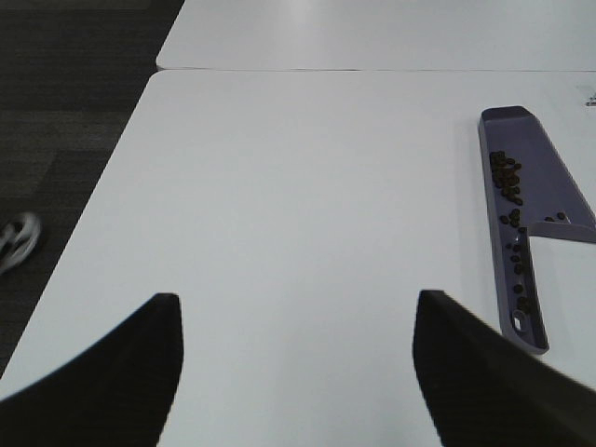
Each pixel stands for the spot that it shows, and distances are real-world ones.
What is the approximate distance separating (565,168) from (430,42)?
0.951 ft

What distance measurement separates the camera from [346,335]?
15.38 inches

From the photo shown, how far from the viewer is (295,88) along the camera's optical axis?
623mm

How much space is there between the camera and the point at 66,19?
2.29 meters

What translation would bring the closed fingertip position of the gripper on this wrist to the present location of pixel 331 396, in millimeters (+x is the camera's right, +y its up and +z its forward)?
(27, -118, 238)

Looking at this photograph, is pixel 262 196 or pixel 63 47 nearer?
pixel 262 196

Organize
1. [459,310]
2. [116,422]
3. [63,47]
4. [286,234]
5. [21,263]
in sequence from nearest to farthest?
[116,422]
[459,310]
[286,234]
[21,263]
[63,47]

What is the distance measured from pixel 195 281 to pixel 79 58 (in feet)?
6.47

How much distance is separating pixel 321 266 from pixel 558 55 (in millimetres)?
496

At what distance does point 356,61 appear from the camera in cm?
66.4

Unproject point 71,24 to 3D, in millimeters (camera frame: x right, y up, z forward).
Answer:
(-1093, 867, 2255)

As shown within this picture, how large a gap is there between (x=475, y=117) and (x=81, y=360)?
1.880 feet

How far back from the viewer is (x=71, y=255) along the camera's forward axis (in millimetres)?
452

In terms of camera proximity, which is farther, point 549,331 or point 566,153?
point 566,153

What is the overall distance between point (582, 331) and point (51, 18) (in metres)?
2.61

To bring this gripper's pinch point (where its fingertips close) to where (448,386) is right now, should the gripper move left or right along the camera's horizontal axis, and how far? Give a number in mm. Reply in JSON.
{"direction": "right", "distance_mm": 33}

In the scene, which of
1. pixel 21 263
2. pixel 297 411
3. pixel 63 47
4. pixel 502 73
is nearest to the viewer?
pixel 297 411

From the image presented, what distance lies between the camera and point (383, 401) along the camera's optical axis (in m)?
0.35

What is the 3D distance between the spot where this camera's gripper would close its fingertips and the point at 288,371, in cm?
27.2

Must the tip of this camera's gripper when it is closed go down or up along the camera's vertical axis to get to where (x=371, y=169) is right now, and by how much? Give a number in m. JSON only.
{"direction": "up", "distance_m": 0.070}

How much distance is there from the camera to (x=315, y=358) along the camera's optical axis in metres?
0.38

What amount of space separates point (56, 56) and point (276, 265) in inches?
81.39

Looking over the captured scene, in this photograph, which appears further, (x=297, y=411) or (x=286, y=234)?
(x=286, y=234)

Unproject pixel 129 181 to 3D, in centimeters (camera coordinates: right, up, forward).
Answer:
(-18.6, 2.5, 51.7)

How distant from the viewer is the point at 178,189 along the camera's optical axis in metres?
0.51

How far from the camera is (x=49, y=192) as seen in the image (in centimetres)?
152.7

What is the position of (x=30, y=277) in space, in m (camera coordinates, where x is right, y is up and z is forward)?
(-0.753, -0.209, 1.313)
